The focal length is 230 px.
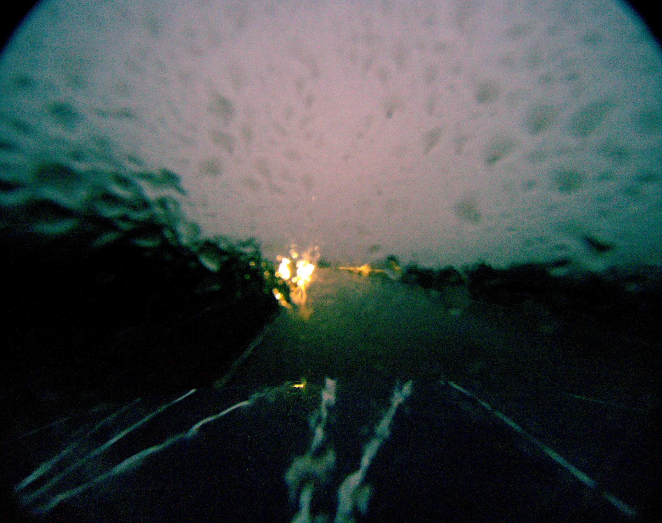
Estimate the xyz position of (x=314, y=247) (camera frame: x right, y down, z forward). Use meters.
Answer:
(-0.25, -0.23, 3.25)

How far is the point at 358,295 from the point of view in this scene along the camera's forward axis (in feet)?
36.6

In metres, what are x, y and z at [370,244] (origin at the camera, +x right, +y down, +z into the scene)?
(0.51, -0.25, 3.04)

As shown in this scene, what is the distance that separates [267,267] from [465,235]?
98.5ft

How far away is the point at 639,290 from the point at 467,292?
2235 inches

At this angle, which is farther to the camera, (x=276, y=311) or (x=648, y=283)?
(x=648, y=283)

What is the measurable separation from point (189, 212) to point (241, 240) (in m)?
20.8

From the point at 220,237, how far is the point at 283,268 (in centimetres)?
5215

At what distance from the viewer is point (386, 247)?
299 centimetres

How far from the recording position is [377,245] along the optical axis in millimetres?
3042

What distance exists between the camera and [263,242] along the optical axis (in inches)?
1229

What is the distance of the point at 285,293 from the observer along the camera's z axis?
13.3 metres

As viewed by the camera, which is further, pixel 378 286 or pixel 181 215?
pixel 378 286

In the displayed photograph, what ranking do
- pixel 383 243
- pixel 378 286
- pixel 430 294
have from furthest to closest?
pixel 378 286
pixel 430 294
pixel 383 243

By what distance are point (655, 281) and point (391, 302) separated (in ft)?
205

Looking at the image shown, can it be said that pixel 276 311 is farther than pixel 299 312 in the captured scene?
Yes

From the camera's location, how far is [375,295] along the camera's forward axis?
11.0 meters

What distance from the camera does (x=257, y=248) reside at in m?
31.2

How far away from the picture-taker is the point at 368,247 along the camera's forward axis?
281cm

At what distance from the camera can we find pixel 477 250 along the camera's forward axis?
241 cm

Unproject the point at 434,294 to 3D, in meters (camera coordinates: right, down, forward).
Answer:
(4.62, 1.39, 10.52)

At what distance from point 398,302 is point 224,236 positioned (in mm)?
10137

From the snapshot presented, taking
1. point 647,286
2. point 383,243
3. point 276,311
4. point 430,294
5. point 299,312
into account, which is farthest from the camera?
point 647,286
